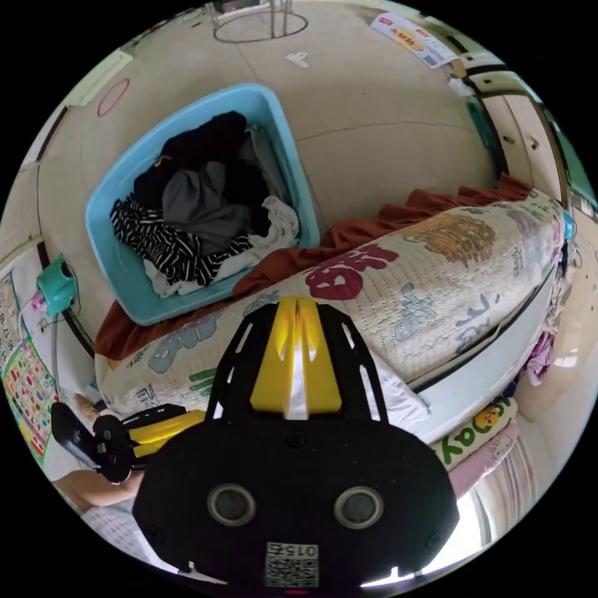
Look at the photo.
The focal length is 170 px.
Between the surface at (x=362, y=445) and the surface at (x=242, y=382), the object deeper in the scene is the surface at (x=242, y=382).
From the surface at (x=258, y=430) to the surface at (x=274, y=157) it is 19 inches.
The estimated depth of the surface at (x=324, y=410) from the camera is 2 inches.
